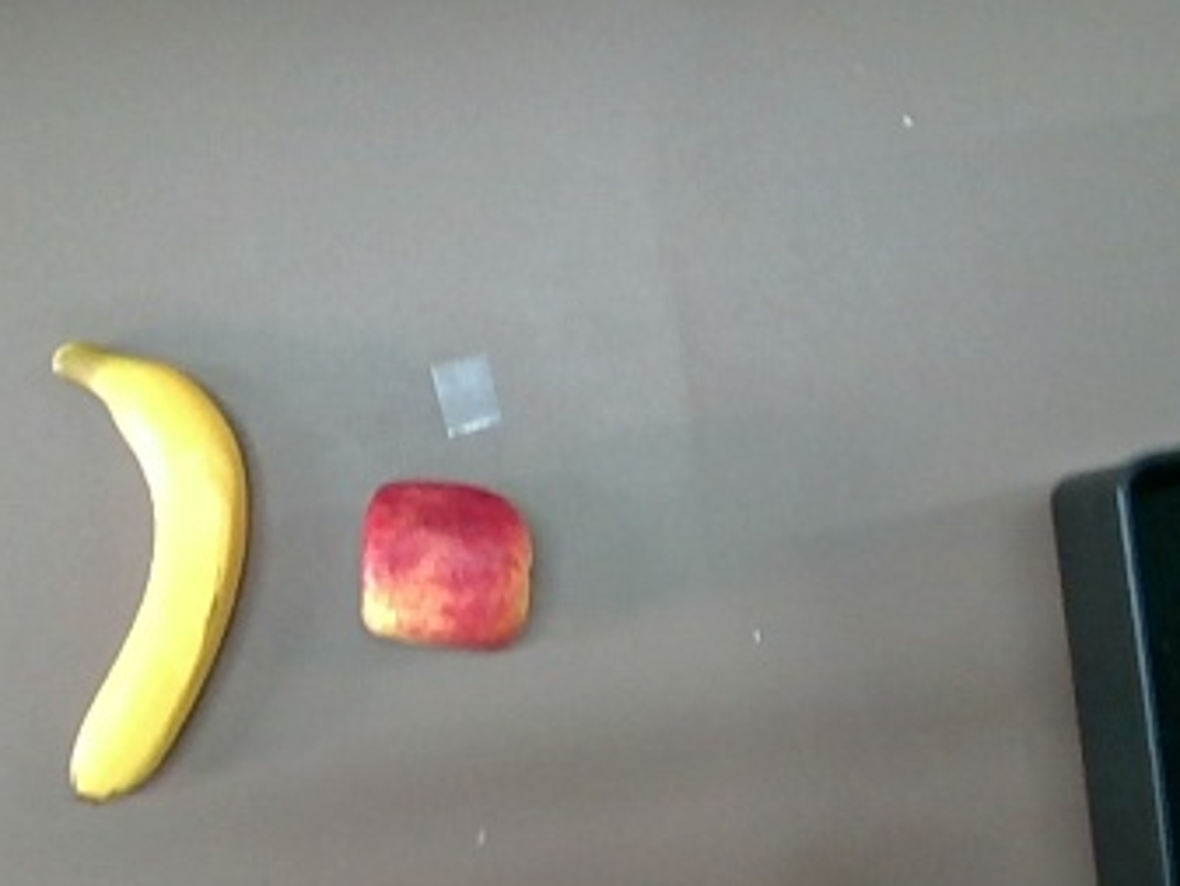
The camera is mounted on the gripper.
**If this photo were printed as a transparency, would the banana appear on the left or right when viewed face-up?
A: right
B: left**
B: left

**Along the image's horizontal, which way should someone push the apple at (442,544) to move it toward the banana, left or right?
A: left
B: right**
A: left

